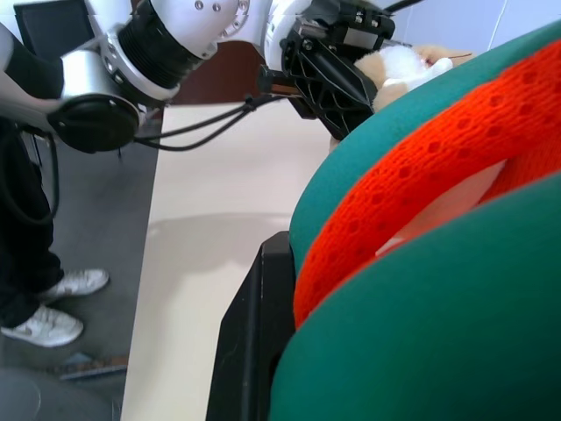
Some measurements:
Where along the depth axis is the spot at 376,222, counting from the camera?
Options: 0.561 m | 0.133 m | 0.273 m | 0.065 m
0.065 m
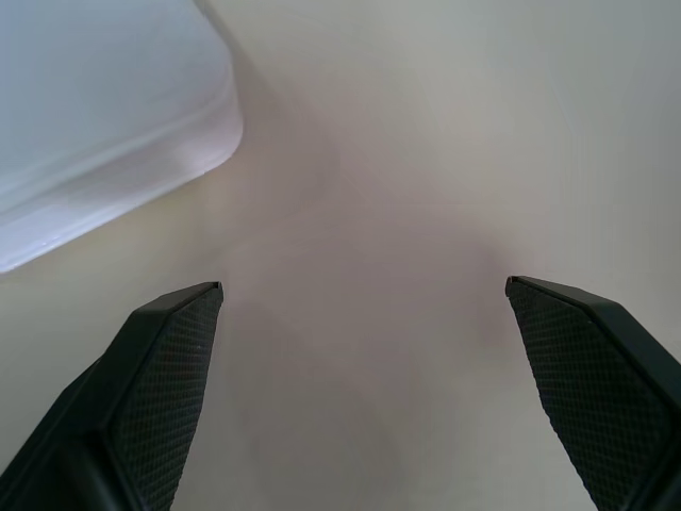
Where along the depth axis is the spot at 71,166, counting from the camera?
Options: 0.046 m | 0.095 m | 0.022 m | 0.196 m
0.095 m
